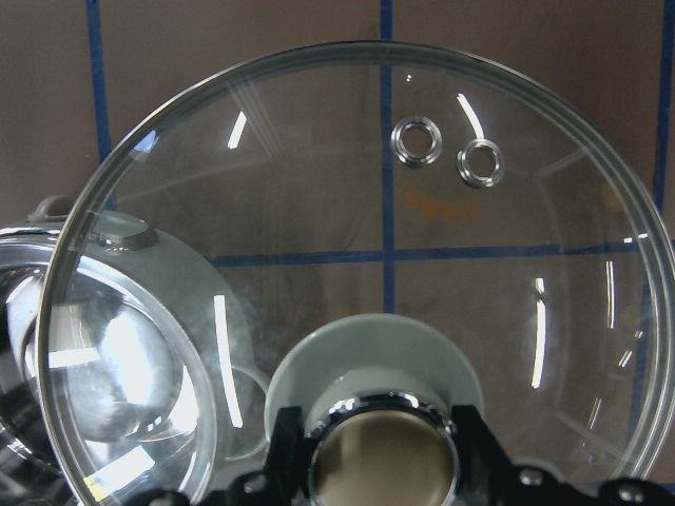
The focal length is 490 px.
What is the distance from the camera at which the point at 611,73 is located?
406 mm

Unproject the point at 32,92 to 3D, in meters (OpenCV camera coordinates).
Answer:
(-0.262, -0.133, 0.407)

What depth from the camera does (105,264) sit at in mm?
239

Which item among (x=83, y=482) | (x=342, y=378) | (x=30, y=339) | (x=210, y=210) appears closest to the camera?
(x=342, y=378)

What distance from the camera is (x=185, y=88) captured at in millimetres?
408

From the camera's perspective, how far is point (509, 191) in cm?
42.1

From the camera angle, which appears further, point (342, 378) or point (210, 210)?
point (210, 210)

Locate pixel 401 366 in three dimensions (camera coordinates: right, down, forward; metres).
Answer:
(0.019, 0.038, 0.160)

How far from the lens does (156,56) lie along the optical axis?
0.403m

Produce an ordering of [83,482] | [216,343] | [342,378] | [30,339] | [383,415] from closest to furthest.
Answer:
[383,415]
[342,378]
[83,482]
[216,343]
[30,339]

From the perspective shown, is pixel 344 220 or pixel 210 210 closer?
pixel 210 210

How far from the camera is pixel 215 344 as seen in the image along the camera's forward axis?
0.954 feet

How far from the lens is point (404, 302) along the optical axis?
436 mm

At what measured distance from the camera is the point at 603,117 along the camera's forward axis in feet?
1.353

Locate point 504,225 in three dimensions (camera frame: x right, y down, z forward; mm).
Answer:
(141, -22, 427)

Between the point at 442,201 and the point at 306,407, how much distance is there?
0.985 feet

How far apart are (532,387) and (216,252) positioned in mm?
302

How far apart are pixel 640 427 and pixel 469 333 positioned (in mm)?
230

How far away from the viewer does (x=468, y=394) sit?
162mm

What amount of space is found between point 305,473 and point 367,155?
318 mm

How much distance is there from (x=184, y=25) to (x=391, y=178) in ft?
0.698

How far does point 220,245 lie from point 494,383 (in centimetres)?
26.7
